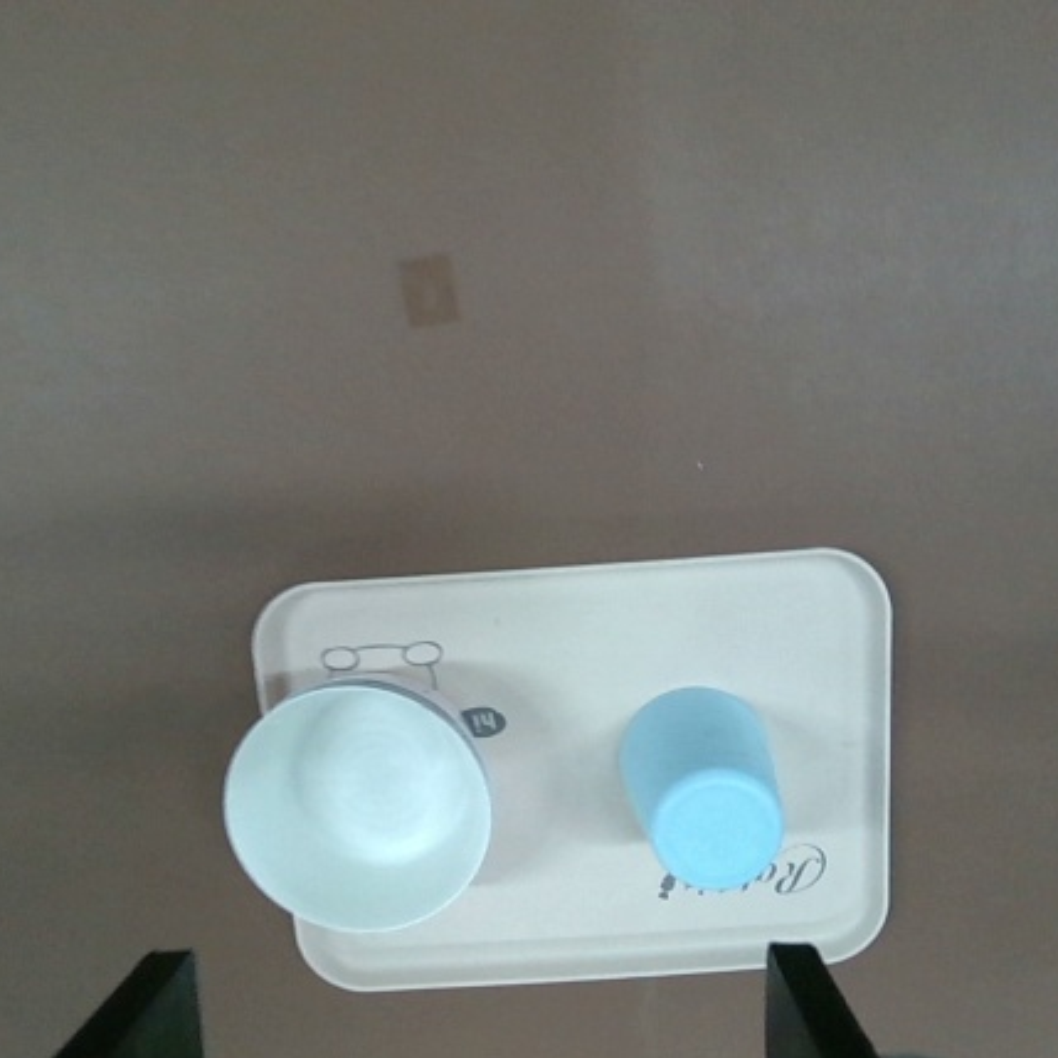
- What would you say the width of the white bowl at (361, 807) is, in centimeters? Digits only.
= 11.6
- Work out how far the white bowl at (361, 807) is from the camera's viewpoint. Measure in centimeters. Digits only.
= 46.9
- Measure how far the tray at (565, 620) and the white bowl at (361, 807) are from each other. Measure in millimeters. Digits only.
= 136
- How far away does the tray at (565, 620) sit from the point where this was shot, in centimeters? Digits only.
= 46.5
